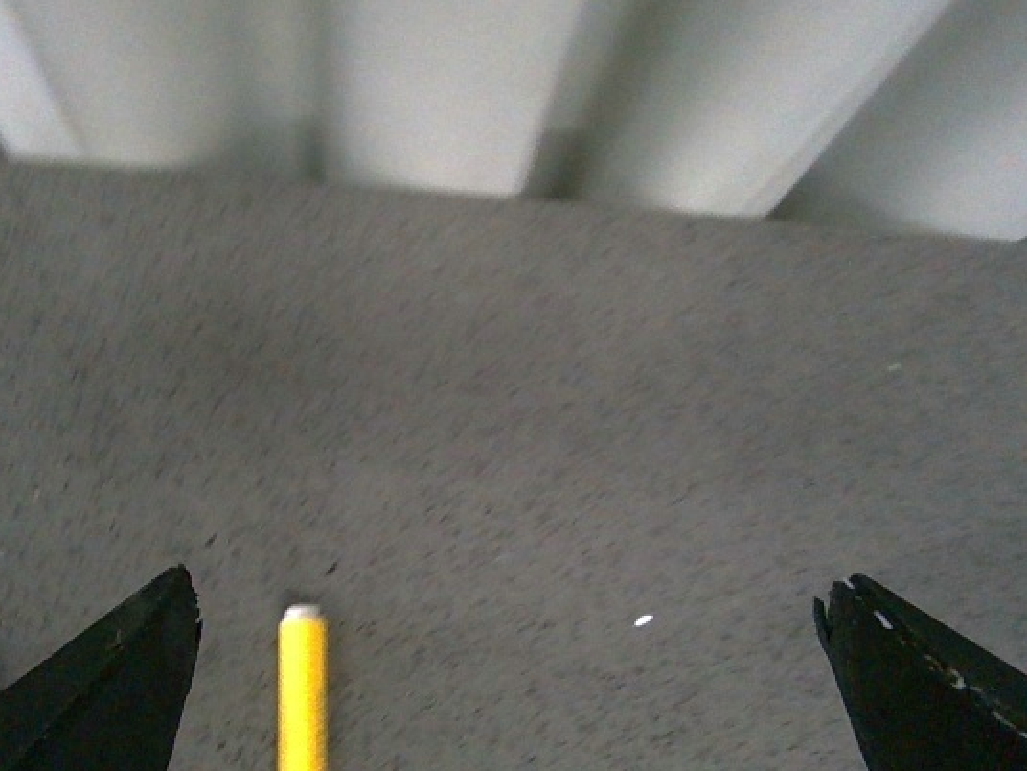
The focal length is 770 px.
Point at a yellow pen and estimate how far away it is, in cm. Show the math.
Position in the image: (303, 626)
Opposite edges: (278, 739), (326, 739)
Apparent size = 326 - 278 = 48 px
Actual size ≈ 1.7 cm
Depth = focal length × actual size / apparent size = 770 × 1.7 / 48 = 27.3 cm
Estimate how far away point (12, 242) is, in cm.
34.9
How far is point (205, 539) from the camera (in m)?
0.305
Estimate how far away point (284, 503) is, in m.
0.316
